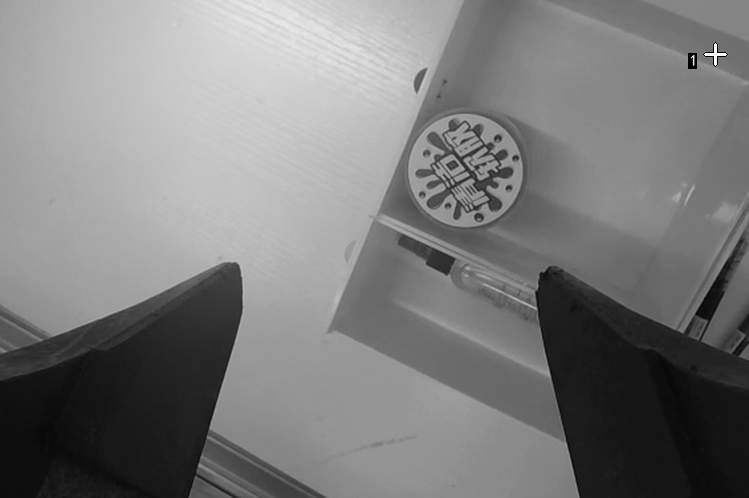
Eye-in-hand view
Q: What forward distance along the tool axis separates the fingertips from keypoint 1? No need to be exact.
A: About 16cm.
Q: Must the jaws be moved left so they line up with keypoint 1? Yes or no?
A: No.
